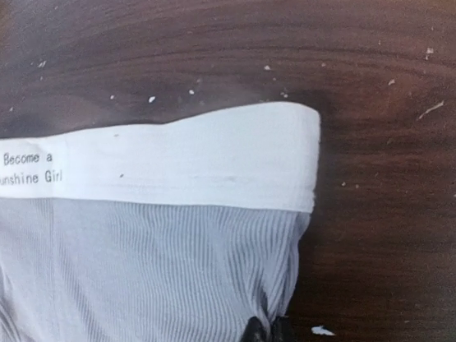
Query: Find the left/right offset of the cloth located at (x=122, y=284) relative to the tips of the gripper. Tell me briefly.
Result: 6.9 cm to the left, approximately.
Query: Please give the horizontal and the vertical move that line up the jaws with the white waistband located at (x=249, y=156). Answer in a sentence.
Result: Move 0.7 cm to the left and 5.4 cm up.
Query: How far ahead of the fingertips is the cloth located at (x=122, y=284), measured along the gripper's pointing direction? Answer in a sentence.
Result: I'd say 2.3 cm.
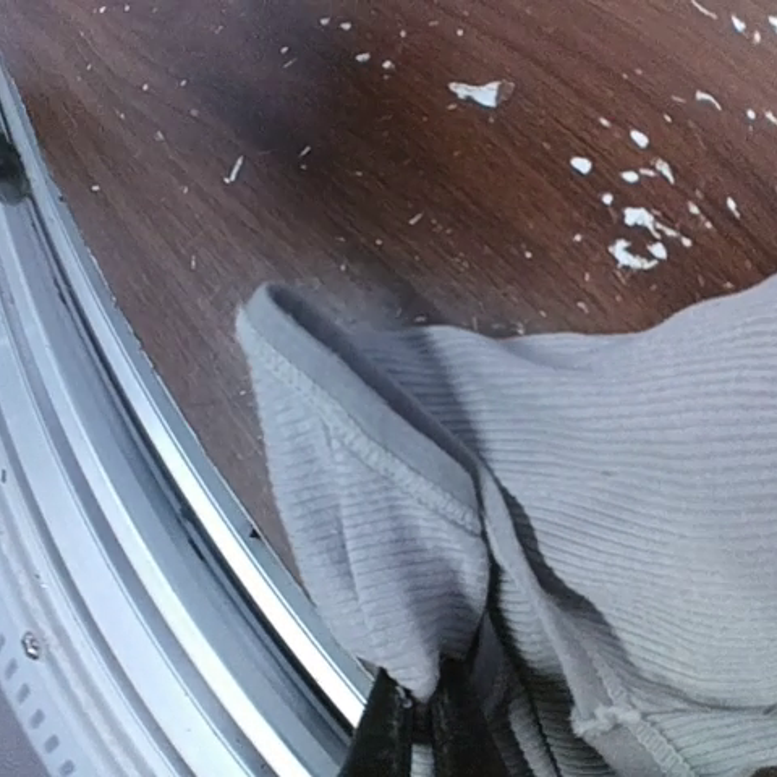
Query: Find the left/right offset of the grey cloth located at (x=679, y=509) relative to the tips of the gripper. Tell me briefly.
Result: 3.7 cm to the right, approximately.
